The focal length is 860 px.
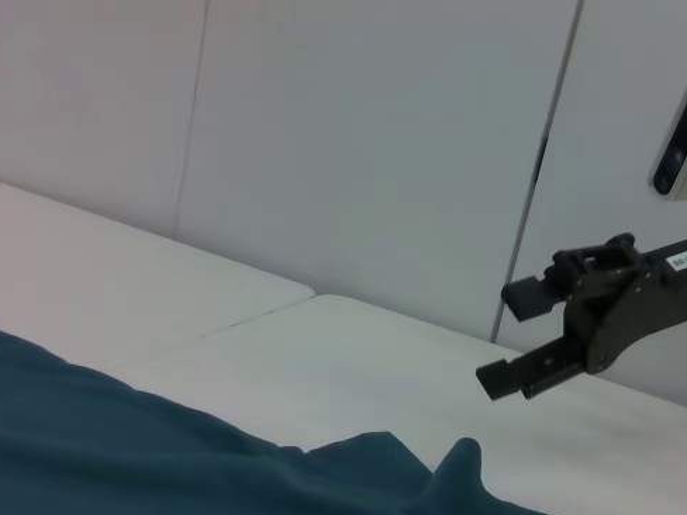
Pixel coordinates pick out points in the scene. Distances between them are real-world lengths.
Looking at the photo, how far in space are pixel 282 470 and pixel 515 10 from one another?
50.8 centimetres

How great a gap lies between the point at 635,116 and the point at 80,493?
56.5 centimetres

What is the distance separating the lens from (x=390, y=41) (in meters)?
0.84

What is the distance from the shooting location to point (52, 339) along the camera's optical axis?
62.5 centimetres

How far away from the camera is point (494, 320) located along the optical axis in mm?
841

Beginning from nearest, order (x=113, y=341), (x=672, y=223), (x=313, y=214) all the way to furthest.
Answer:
1. (x=113, y=341)
2. (x=672, y=223)
3. (x=313, y=214)

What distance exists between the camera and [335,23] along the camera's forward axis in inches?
33.90

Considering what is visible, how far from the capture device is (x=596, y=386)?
76.8cm

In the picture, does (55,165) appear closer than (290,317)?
No

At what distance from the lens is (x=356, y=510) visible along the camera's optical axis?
450mm

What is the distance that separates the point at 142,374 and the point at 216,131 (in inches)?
15.87

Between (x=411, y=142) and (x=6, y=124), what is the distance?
510 mm

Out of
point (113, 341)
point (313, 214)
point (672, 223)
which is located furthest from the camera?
point (313, 214)

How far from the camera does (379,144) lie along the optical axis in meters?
0.86

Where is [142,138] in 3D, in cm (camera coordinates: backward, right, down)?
(-97.4, -22.4, -13.3)

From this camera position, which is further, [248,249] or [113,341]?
[248,249]

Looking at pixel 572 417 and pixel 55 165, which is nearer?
pixel 572 417

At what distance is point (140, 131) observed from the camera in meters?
0.97

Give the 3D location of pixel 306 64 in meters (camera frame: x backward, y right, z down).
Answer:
(-0.881, -0.038, -0.197)

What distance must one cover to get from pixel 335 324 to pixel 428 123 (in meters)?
0.22

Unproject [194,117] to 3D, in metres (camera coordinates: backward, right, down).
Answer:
(-0.943, -0.161, -0.152)

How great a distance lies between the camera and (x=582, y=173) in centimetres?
78.8

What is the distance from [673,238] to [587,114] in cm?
13.5
